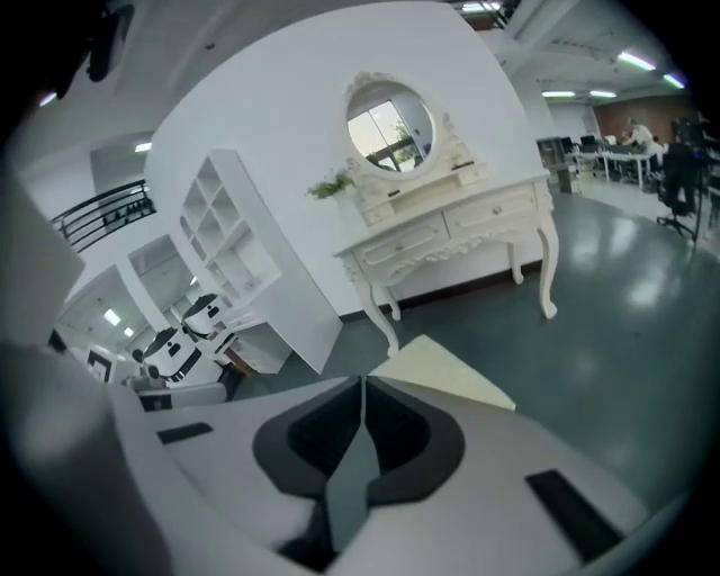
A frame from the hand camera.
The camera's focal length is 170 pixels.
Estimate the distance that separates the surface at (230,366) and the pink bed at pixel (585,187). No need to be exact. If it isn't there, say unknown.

unknown

At which pixel can you see the dressing table, and how far away, in inches? If it isn't there, say unknown.

(450,224), 25 inches

